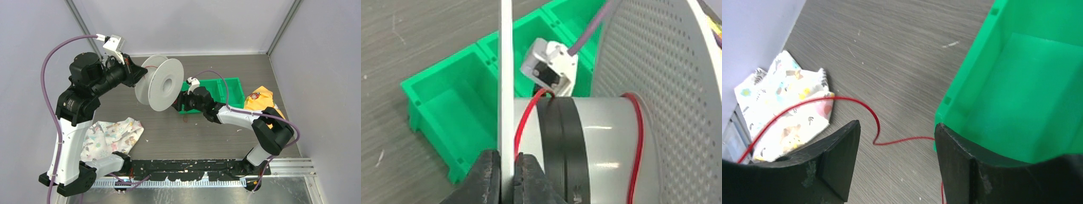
**Depth to the surface at (708, 111), please.**
The surface at (708, 111) has a depth from the camera of 140 mm.

**Which is the far one, the surface at (409, 111) or the surface at (537, 156)?**
Comparing the surface at (537, 156) and the surface at (409, 111), the more distant object is the surface at (409, 111).

**Give me the depth of the surface at (395, 202).**
From the viewpoint of this photo, the surface at (395, 202) is 563 mm away.

**Identify the one closer to the camera: the surface at (415, 186) or the surface at (582, 146).**
The nearer to the camera, of the surface at (415, 186) and the surface at (582, 146), is the surface at (582, 146).

**Can you tell how far the surface at (615, 196) is from the camera?**
The surface at (615, 196) lies at roughly 177 mm from the camera.

**Quick check: how far is the surface at (415, 186) from the surface at (537, 156)?**
Taking depth into account, the surface at (415, 186) and the surface at (537, 156) are 440 mm apart.

